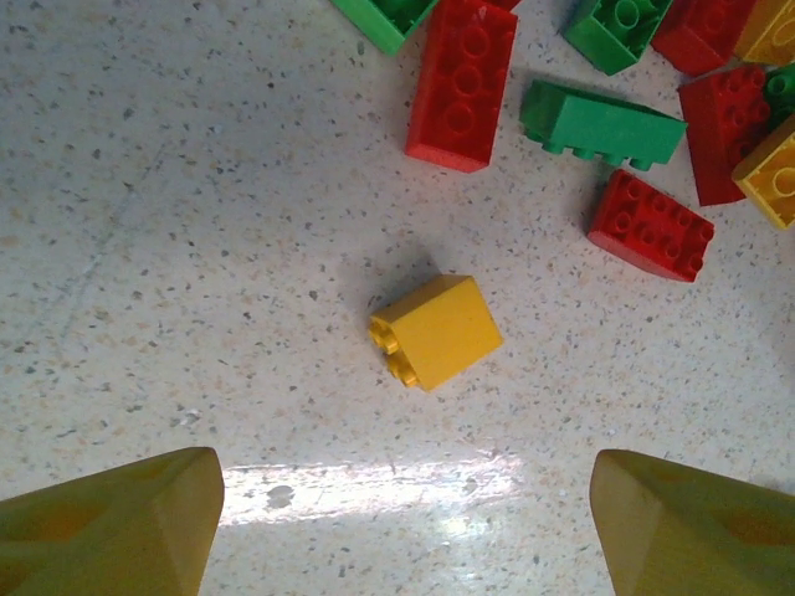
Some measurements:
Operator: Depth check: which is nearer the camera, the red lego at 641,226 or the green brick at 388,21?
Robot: The green brick is closer.
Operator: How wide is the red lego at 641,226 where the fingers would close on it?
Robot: About 35 mm.
